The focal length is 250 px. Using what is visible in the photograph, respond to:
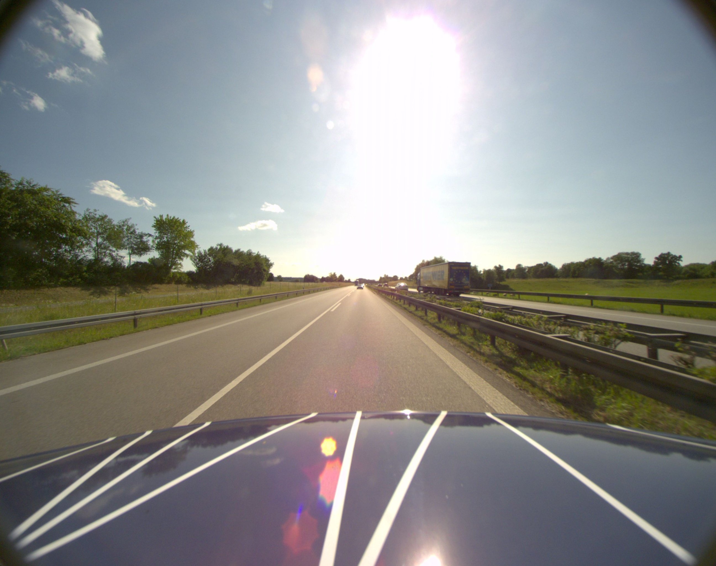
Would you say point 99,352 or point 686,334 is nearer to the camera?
point 99,352

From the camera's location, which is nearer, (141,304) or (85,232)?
(141,304)

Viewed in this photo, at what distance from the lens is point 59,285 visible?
28260 millimetres

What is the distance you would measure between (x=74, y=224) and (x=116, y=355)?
3510 centimetres

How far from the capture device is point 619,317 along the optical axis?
1252 cm

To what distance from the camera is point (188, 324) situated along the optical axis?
11.9 m

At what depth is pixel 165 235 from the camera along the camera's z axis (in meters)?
41.6

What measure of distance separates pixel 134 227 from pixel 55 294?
15.4 metres

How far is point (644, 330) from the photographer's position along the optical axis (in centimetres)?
880

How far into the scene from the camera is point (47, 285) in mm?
27115

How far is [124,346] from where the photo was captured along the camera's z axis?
771 cm

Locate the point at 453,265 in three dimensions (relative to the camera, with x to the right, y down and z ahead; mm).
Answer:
(10281, -2251, 27295)

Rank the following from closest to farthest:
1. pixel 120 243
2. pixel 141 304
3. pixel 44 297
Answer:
1. pixel 141 304
2. pixel 44 297
3. pixel 120 243

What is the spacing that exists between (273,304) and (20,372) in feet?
54.6

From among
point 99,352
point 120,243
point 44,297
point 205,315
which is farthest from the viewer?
point 120,243

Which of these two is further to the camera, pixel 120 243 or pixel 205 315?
pixel 120 243

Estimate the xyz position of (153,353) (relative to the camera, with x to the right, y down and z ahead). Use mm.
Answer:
(-5440, 1791, 6633)

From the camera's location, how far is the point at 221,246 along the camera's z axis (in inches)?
2491

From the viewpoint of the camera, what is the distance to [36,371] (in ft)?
18.1

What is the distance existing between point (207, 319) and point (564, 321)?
671 inches

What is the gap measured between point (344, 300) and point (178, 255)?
124ft

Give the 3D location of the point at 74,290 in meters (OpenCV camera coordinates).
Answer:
(-33.11, 0.52, 29.17)

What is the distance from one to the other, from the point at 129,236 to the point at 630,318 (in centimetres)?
5484
